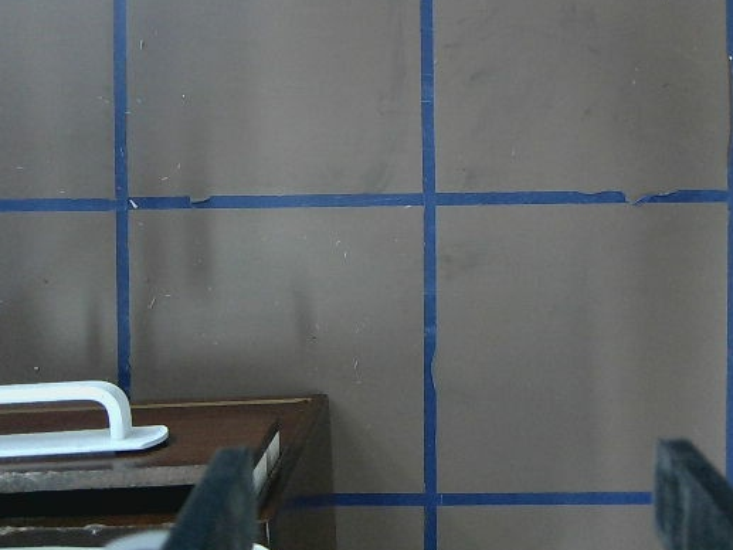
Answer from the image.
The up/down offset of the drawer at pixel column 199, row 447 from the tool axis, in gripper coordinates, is 0.11 metres down.
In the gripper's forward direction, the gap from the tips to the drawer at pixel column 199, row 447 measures 0.25 metres.
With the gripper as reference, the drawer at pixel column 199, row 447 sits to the left.
